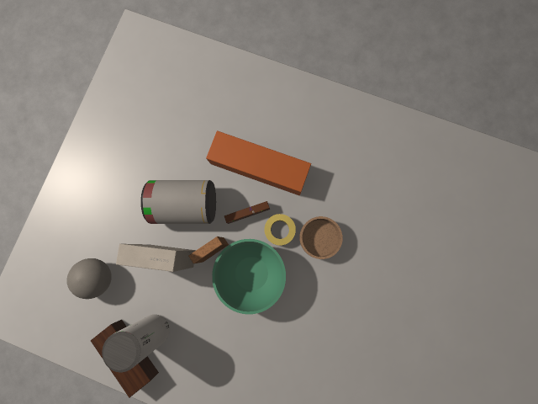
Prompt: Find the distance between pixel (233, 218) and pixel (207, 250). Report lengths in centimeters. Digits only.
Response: 7.9

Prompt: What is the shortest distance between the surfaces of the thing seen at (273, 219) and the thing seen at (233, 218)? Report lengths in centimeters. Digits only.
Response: 1.4

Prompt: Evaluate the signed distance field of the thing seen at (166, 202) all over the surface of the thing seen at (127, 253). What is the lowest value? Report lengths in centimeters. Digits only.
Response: 3.6

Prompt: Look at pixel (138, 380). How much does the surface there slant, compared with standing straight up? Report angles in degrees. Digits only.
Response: 90

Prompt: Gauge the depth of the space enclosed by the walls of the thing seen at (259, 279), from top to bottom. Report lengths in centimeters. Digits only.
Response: 5.4

